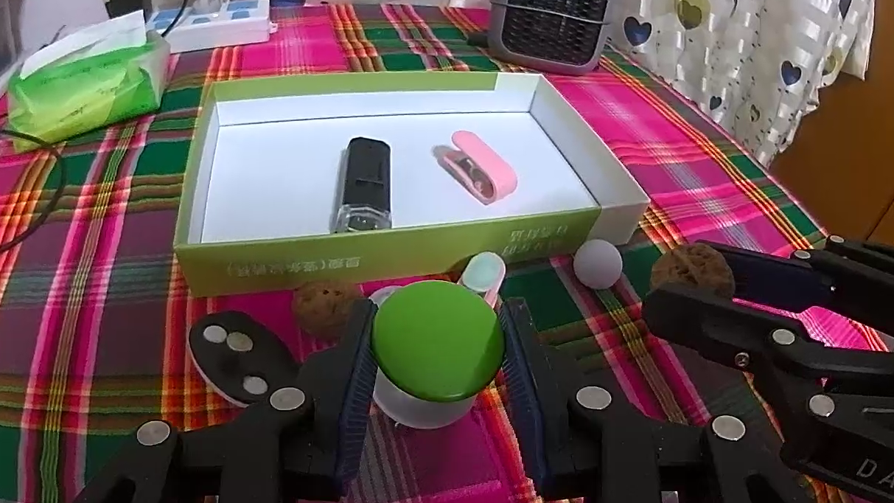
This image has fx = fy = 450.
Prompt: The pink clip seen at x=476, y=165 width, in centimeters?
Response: 2.7

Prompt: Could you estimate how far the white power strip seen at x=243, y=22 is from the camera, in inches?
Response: 15.4

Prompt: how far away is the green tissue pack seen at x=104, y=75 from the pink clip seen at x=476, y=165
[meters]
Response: 0.281

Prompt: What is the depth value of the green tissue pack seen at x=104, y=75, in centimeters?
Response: 26.4

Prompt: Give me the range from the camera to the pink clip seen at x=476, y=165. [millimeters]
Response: 258

